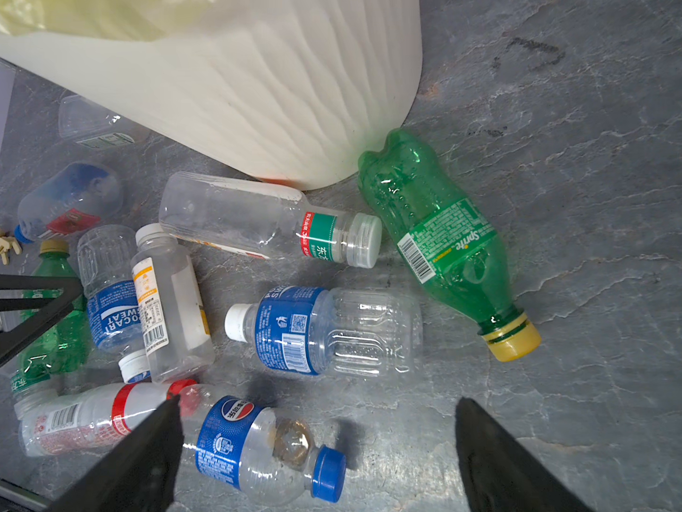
Is the blue-capped bottle at (256, 446)'s pixel column index in the image lower than the green bottle at (438, 237)'s?
Yes
Suppose the picture is spun 180°: on which side of the green bottle at (438, 237) does the blue-capped bottle at (256, 446) land, left or right?
Right
Turn the image a quarter turn anticlockwise: which of the green bottle at (438, 237) or the blue-capped bottle at (256, 446) is then nearer the right-hand edge?
The blue-capped bottle
Which of the blue-capped bottle at (256, 446) or the green bottle at (438, 237) leaves more empty space between itself and the top of the image?
The blue-capped bottle
